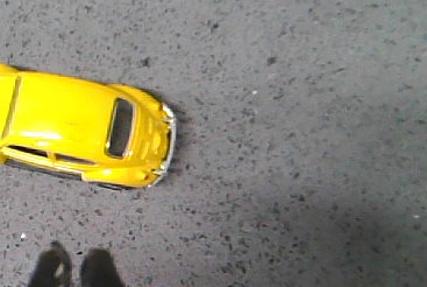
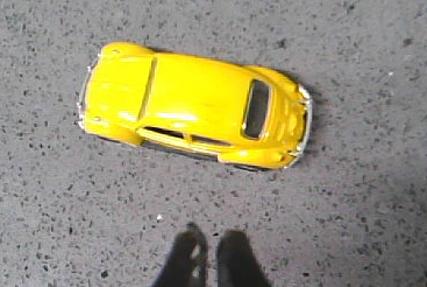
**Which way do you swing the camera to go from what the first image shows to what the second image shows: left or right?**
Left

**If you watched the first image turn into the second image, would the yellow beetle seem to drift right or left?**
Right

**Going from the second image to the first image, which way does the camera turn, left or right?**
Right

